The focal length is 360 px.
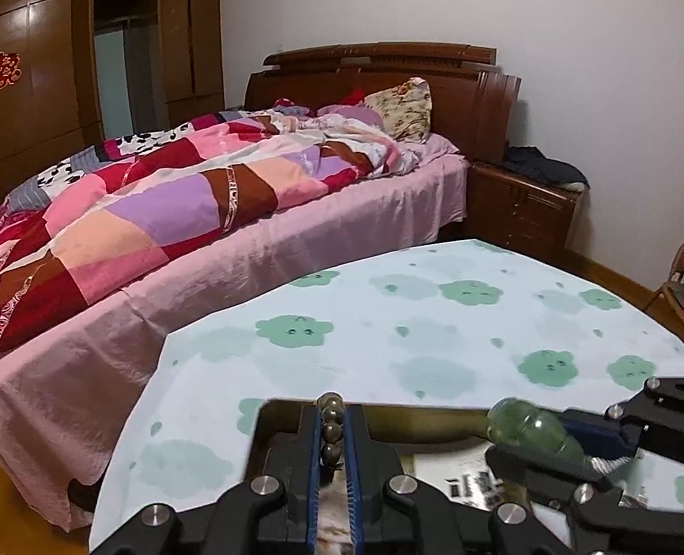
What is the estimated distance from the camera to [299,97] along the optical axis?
220.3cm

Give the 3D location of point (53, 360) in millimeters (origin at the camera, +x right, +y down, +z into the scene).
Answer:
(-545, 137, 492)

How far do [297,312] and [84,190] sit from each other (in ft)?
2.820

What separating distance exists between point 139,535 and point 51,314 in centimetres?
70.2

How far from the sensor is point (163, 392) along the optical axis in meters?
0.247

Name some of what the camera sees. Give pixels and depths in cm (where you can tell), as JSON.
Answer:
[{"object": "brown bead bracelet", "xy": [330, 432]}, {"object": "open box", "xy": [439, 423], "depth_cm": 19.8}, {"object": "patchwork quilt", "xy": [186, 203], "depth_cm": 76.8}, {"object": "green beads", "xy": [535, 429], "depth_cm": 11.6}]

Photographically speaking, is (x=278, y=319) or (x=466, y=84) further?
(x=466, y=84)

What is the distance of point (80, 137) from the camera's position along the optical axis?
86.69 inches

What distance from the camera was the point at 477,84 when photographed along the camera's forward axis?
147.9 centimetres

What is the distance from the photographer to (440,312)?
33.5 centimetres

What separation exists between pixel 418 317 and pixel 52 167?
197.5cm

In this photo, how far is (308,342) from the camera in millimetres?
295

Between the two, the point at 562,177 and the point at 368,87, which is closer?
the point at 562,177

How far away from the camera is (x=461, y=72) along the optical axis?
5.044ft

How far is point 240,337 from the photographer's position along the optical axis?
0.976ft

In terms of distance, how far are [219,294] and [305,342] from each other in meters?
0.524

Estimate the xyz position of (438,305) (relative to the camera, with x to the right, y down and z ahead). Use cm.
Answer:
(9.7, 2.6, 34.5)

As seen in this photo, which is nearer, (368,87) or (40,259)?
(40,259)
